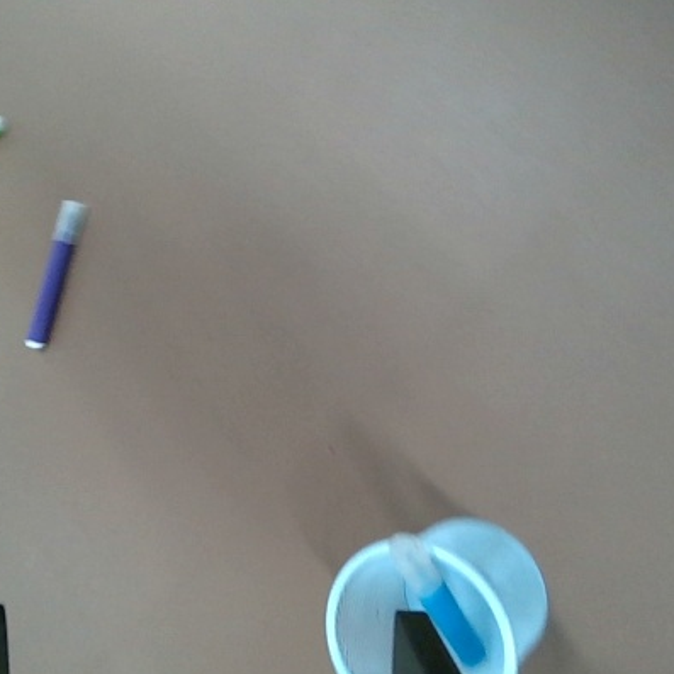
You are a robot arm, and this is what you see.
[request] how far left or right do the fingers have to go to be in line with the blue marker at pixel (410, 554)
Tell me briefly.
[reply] Just about 8.3 centimeters right.
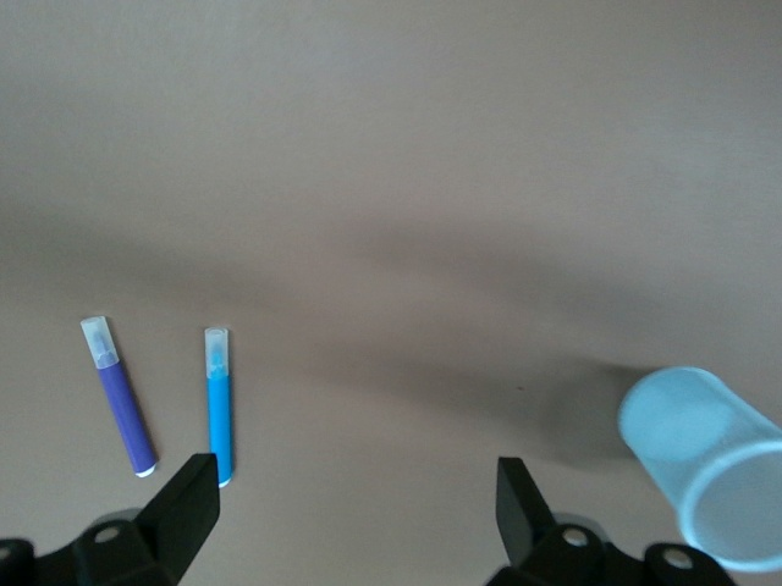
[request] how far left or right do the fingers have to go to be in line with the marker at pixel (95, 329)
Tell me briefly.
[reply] Just about 19.9 centimeters left.
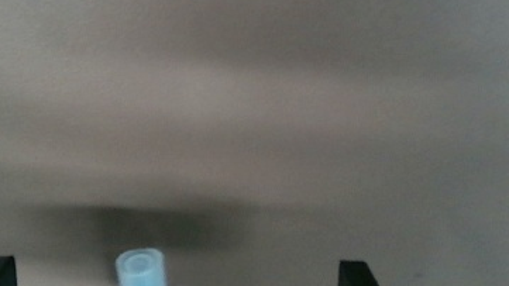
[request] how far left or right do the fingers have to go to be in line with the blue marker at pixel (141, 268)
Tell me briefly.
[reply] Just about 1.5 centimeters left.
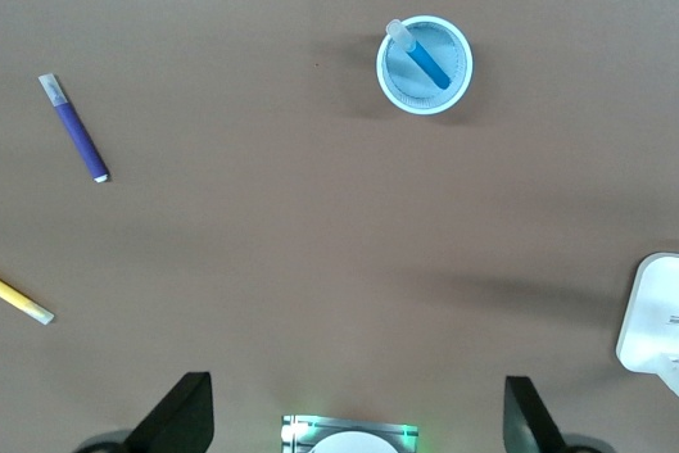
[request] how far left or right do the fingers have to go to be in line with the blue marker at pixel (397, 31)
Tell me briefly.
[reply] Just about 1.5 centimeters right.
